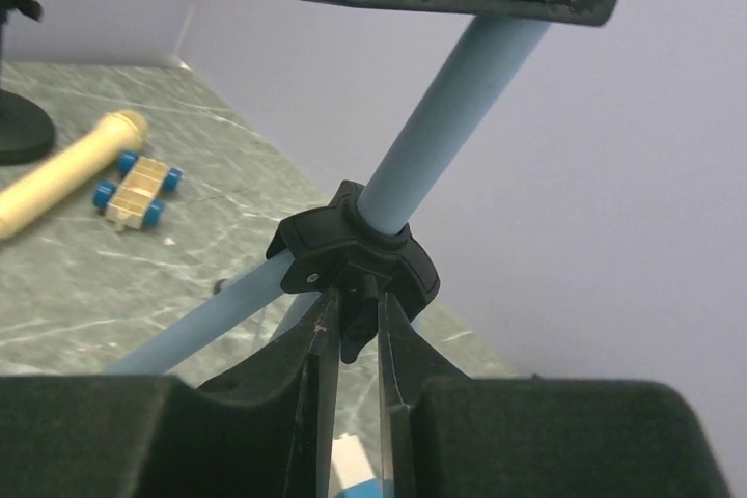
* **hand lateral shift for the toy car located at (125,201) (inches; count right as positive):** -9.7
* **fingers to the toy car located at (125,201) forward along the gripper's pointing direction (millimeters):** 241
